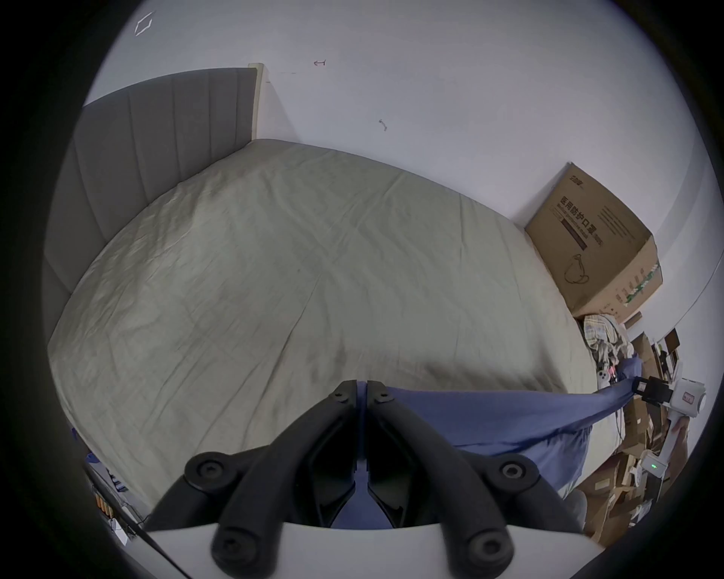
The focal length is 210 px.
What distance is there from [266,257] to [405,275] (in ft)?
0.87

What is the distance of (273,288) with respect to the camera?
0.32 metres

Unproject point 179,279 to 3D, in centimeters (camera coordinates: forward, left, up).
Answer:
(27.4, 30.9, 1.8)

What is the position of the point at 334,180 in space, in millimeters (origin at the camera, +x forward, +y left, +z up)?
(602, 87, 338)

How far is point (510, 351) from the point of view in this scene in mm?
370

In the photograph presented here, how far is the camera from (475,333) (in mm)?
374

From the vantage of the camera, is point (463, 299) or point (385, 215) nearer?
point (463, 299)

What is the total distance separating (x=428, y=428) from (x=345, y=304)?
0.911 ft

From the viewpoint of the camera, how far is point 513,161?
0.72m

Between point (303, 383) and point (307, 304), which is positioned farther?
point (307, 304)

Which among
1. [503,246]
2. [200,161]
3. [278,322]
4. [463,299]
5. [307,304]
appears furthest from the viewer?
[503,246]

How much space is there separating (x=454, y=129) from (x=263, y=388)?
1.06 meters

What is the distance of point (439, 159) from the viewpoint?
31.89 inches

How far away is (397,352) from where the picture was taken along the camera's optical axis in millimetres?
310

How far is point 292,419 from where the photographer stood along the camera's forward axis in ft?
0.70

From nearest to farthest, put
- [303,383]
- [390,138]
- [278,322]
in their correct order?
[303,383] → [278,322] → [390,138]

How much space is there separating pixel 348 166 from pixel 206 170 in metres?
0.51

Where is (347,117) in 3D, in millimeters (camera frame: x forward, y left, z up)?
(717, 67, 741)

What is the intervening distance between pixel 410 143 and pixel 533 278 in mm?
746

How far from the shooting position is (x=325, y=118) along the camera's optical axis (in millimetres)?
727

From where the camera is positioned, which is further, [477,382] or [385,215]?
[385,215]

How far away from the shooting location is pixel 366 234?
464mm

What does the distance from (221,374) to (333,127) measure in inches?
38.76
